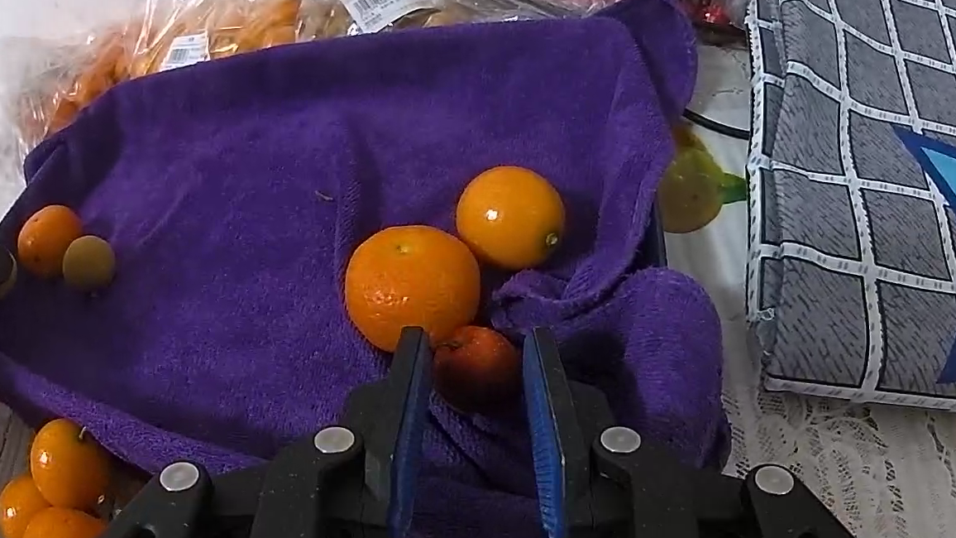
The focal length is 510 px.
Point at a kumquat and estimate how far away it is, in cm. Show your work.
Pixel: (510, 218)
Endpoints: (466, 188), (554, 249)
Size in the image = sqrt((554 - 466)^2 + (249 - 188)^2) = 107 px
Physical size ≈ 3.4 cm
Distance = focal length * physical size / size in the image = 510 * 3.4 / 107 = 16.2 cm
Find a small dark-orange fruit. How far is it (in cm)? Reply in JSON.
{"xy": [480, 362], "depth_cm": 12.8}
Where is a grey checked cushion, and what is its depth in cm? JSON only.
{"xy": [881, 106], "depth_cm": 16.4}
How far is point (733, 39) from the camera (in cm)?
25.9
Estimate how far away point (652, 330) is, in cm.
11.5
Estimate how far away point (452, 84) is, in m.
0.24
